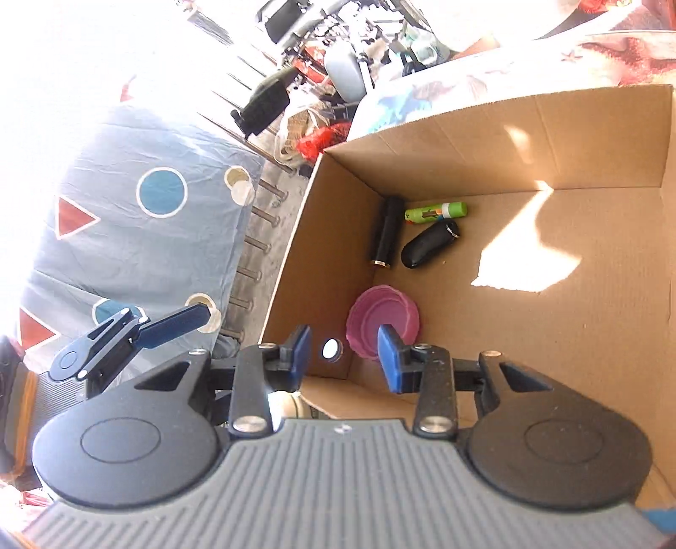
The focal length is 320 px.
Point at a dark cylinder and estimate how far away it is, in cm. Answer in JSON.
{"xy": [391, 221], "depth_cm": 34.2}
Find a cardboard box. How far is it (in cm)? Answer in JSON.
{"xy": [557, 275], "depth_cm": 21.4}
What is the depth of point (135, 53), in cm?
100.3
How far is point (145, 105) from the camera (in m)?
1.059
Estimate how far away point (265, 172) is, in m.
1.569
